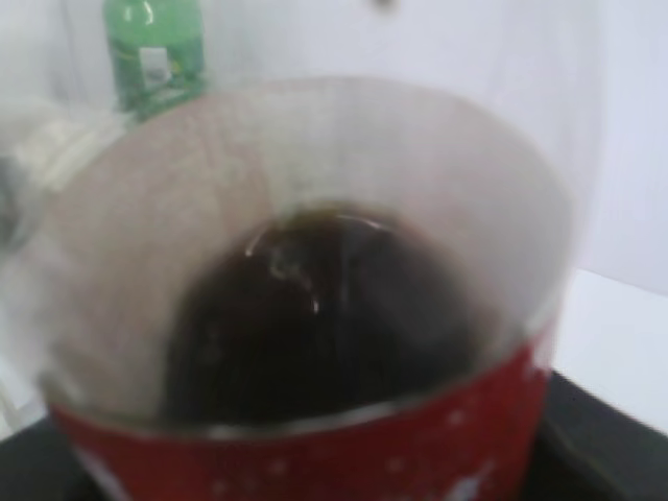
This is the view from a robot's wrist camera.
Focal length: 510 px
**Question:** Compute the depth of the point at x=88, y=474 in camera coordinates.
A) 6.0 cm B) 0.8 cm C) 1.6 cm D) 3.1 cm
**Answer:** A

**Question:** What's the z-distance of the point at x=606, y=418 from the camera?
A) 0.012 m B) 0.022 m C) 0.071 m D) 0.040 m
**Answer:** C

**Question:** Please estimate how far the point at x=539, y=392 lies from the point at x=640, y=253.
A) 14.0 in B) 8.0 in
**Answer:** A

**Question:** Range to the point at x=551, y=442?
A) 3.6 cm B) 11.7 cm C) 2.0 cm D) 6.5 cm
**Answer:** D

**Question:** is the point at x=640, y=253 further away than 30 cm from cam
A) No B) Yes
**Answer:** B

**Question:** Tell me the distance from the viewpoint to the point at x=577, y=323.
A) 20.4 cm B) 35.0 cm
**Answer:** B

